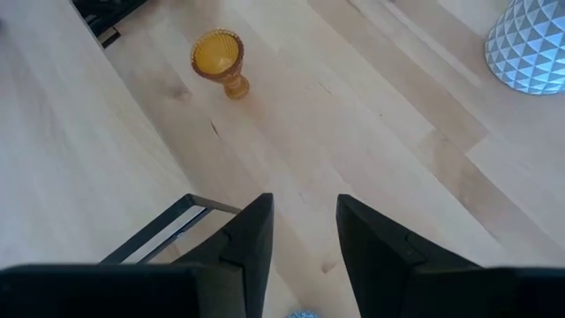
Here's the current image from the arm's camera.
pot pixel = column 531, row 49
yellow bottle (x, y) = no yellow bottle in this image
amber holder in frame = yes
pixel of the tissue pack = not in this picture
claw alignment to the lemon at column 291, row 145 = no lemon in this image
